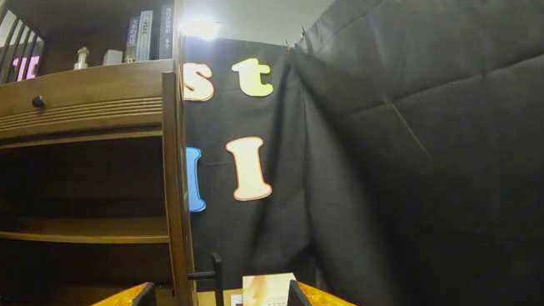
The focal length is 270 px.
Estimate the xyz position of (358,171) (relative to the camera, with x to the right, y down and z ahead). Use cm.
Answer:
(30.4, 6.7, 89.9)

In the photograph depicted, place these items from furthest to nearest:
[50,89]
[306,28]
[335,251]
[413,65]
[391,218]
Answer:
[306,28] → [335,251] → [391,218] → [413,65] → [50,89]

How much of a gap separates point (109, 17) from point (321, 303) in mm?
1026

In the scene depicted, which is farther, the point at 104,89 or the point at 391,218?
the point at 391,218

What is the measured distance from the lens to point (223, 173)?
118.5cm

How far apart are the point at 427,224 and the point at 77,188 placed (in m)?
1.008

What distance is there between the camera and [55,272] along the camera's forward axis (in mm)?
578

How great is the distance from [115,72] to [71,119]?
13.7 cm

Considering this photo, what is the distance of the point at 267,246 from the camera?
1.191 metres

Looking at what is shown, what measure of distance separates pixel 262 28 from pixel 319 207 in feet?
3.956

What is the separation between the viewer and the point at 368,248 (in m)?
0.823

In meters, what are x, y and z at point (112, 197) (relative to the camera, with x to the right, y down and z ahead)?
(-0.480, 0.147, 0.695)

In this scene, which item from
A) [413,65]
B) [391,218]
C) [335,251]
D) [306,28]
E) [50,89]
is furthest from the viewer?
[306,28]

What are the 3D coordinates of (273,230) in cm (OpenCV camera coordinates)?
(1.6, 40.8, 120.8)

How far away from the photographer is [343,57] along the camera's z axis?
95.2 centimetres

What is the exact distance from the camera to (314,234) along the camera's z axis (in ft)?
3.637

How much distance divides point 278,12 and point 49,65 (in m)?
1.316

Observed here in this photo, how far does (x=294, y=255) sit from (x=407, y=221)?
0.670 meters

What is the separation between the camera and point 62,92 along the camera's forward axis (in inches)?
15.70

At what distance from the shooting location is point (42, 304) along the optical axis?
363 mm

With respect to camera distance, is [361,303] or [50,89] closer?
[50,89]

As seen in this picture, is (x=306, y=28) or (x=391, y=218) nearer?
(x=391, y=218)

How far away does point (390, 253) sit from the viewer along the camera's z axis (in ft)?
2.383
